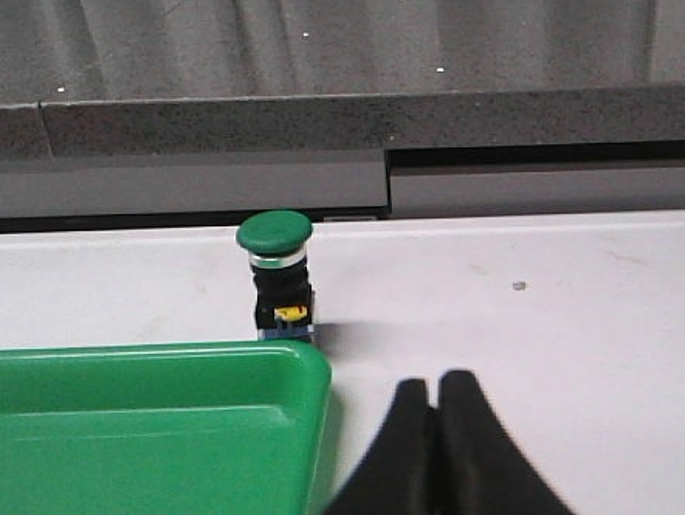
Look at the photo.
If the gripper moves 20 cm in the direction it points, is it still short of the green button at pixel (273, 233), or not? yes
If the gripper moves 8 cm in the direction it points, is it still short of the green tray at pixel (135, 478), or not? yes
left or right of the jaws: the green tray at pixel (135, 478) left
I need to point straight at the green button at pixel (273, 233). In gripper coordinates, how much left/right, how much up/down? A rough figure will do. left by 8 cm and down by 7 cm
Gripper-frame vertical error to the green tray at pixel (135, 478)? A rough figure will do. down by 16 cm
